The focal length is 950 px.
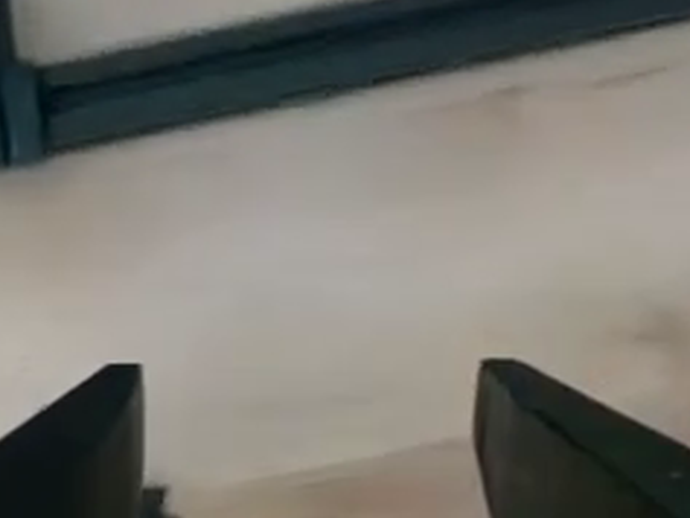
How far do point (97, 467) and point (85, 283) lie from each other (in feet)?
0.564

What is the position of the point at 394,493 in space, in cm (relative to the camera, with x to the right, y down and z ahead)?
(1.2, 6.1, 25.0)

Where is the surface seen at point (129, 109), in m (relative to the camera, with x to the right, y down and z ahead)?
(-0.055, -0.038, 0.232)

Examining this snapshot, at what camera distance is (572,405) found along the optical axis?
9.5cm

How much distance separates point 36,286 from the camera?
0.791 ft

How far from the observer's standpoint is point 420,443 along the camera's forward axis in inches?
9.91

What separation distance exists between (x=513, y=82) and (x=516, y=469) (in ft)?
0.580

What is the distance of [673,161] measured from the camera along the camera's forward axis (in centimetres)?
26.2

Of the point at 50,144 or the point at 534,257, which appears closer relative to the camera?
the point at 50,144

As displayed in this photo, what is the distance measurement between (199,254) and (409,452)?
7.6 centimetres

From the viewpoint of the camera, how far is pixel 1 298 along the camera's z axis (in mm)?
240

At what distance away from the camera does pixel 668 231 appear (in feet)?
0.856

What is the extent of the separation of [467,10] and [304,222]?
0.069m

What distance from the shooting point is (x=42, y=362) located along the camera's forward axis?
0.241 meters

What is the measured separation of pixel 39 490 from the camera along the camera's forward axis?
7.0 centimetres

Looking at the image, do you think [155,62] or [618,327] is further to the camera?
[618,327]

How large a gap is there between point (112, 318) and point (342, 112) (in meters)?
0.082

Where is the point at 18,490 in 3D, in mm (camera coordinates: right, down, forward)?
(-25, 18, 70)

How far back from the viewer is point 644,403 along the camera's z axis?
0.259 m

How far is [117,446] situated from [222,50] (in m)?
0.165

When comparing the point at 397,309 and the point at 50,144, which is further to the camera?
the point at 397,309
